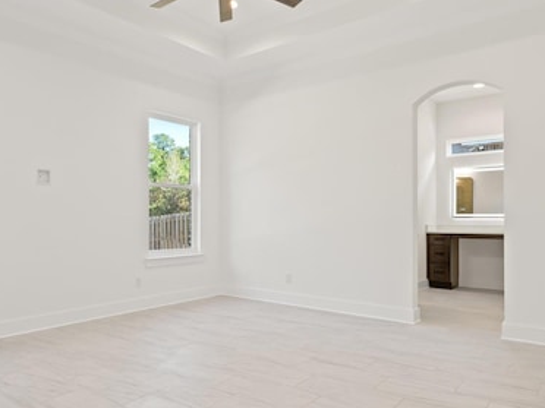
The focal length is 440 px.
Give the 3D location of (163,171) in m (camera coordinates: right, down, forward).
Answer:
(-1.46, -0.42, 5.71)

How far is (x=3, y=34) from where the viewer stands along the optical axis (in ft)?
13.1

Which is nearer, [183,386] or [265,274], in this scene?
[183,386]

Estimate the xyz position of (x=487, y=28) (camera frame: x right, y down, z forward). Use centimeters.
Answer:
(203, -168, 454)

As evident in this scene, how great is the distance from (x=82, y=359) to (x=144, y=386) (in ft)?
2.72

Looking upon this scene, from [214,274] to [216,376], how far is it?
3324mm

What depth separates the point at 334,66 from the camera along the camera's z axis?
17.9ft

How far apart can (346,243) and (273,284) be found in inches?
47.5

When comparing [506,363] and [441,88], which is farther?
[441,88]

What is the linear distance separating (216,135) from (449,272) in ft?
13.8

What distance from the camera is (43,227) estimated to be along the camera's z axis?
4.26m

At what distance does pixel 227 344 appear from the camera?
12.7 ft

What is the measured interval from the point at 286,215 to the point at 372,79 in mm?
1935

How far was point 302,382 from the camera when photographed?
118 inches

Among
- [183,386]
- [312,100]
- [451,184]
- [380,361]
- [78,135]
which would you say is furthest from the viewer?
[451,184]

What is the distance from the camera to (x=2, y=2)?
3.87 m

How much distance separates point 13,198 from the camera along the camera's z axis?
4.03 metres

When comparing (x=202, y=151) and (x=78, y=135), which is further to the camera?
(x=202, y=151)

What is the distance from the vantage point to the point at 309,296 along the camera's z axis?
18.3 ft

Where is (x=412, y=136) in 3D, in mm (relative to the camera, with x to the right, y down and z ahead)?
(1476, -718, 4962)

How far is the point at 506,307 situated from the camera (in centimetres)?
433

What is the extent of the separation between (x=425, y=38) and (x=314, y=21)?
118 cm

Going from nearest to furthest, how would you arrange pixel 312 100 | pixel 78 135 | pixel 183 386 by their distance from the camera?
1. pixel 183 386
2. pixel 78 135
3. pixel 312 100
